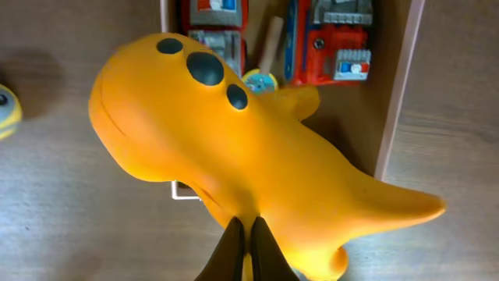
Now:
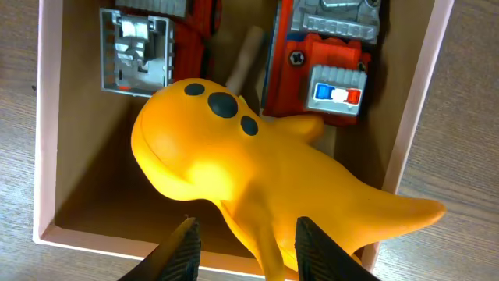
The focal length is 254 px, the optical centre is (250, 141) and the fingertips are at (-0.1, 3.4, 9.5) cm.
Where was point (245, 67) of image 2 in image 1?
[272, 50]
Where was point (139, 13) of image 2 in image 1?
[214, 29]
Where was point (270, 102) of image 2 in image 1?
[297, 75]
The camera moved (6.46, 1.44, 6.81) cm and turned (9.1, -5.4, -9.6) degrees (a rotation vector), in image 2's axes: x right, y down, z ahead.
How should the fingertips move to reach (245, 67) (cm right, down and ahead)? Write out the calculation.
Same point in image 1: (272, 50)
Lens distortion: small
Corrected for the turn = (272, 50) rotated by (-9.1, 5.4, 9.6) degrees = (306, 99)
Shift in x = 306 - 245 = 61 px
Pixels from centre = 306 - 250 = 56 px
Depth = (focal length · move right - pixels from centre · move ahead) / shift = (254 · 6.46 - 56 · 6.81) / 61 = (1640.84 - 381.36) / 61 = 1259.48 / 61 = 20.6 cm
Right of the camera = (x - centre x) · depth / focal length = (245 - 250) · 20.6 / 254 = -0.4 cm
Down from the camera = (y - centre y) · depth / focal length = (67 - 141) · 20.6 / 254 = -6.0 cm
Offset = (right, down, depth) - fingertips = (-0.4, -6.0, 20.6) - (-0.1, 3.4, 9.5) = (-0.3, -9.4, 11.1) cm
Between the fingers? no
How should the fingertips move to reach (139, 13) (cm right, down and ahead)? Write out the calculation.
Same point in image 1: (214, 29)
Lens distortion: small
Corrected for the turn = (214, 29) rotated by (-9.1, 5.4, 9.6) degrees = (254, 73)
Shift in x = 254 - 139 = 115 px
Pixels from centre = 254 - 250 = 4 px
Depth = (focal length · move right - pixels from centre · move ahead) / shift = (254 · 6.46 - 4 · 6.81) / 115 = (1640.84 - 27.24) / 115 = 1613.6 / 115 = 14.0 cm
Right of the camera = (x - centre x) · depth / focal length = (139 - 250) · 14.0 / 254 = -6.1 cm
Down from the camera = (y - centre y) · depth / focal length = (13 - 141) · 14.0 / 254 = -7.1 cm
Offset = (right, down, depth) - fingertips = (-6.1, -7.1, 14.0) - (-0.1, 3.4, 9.5) = (-6.0, -10.5, 4.5) cm
Between the fingers? no
